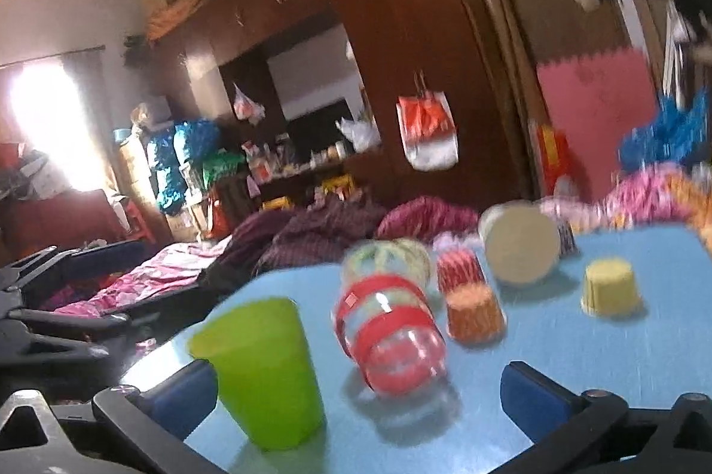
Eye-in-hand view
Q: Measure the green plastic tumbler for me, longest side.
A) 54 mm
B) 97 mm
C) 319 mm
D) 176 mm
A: B
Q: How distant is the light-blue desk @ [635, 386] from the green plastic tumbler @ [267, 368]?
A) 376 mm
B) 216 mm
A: B
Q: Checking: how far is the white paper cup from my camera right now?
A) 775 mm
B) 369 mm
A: B
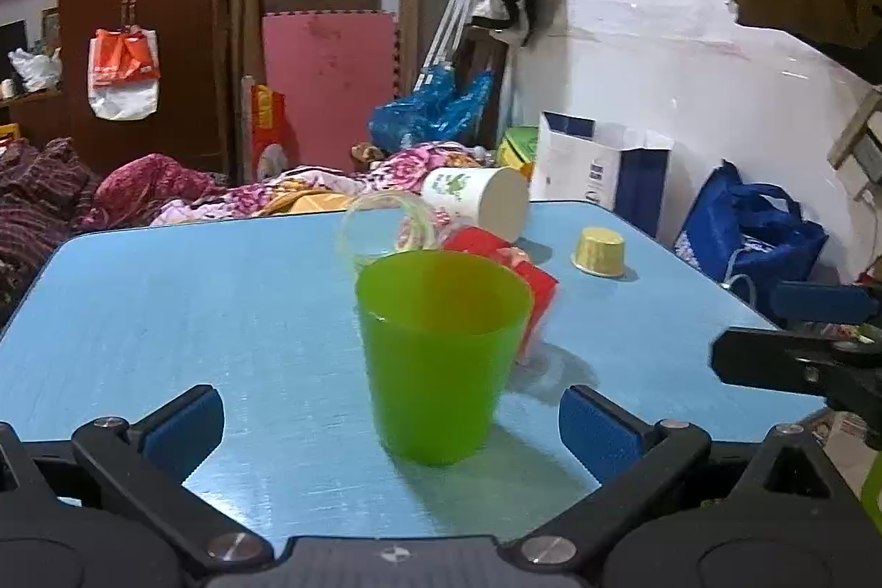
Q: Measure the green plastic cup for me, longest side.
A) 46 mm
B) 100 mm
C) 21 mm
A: B
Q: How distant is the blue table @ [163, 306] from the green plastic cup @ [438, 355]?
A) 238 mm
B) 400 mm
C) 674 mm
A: A
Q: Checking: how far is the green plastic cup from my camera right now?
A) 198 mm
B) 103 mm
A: A
